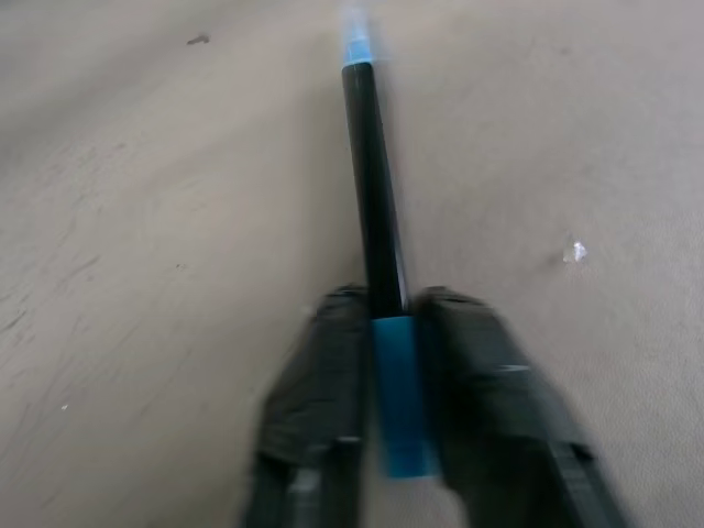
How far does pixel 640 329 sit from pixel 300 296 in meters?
0.074

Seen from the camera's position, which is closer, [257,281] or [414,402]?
[414,402]

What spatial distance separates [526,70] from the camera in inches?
4.86

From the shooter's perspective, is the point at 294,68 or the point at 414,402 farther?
the point at 294,68

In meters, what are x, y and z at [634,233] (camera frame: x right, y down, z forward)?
(0.067, -0.007, 0.100)

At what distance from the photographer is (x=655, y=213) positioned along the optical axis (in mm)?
102

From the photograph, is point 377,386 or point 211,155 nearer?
point 377,386

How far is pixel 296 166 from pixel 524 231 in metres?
0.063

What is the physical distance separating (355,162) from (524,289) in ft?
0.169

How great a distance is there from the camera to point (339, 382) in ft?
0.209

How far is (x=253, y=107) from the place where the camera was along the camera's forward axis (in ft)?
0.440

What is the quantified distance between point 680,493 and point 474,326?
1.79 inches

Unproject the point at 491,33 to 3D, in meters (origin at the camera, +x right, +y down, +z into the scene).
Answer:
(0.044, -0.071, 0.132)

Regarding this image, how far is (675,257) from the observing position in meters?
0.096

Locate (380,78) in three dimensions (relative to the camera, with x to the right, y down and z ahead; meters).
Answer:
(0.010, -0.056, 0.130)

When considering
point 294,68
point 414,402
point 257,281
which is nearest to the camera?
point 414,402

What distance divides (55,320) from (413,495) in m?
0.099

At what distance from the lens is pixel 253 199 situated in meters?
0.120

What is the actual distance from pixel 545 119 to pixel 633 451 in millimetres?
82

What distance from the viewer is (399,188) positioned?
11.3 cm

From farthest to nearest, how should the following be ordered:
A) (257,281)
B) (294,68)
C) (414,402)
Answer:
(294,68), (257,281), (414,402)

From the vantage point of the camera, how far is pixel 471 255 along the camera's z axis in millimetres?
103

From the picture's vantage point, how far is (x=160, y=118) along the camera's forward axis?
0.140 meters
